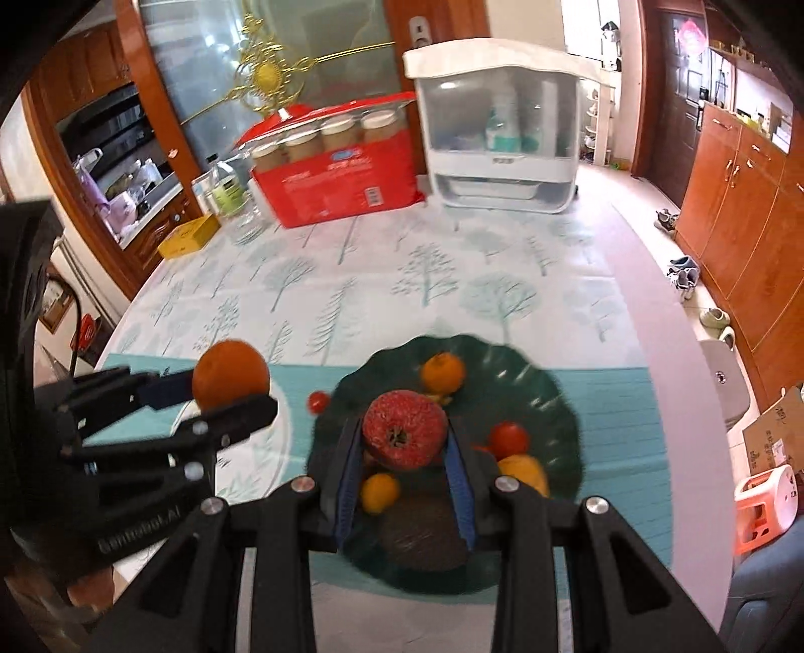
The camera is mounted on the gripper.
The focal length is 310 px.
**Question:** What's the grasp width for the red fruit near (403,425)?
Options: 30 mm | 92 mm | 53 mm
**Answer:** 30 mm

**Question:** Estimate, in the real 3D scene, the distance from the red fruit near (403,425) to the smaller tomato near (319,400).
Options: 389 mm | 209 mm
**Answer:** 209 mm

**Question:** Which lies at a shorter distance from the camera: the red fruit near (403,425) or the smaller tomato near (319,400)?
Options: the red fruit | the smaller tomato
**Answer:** the red fruit

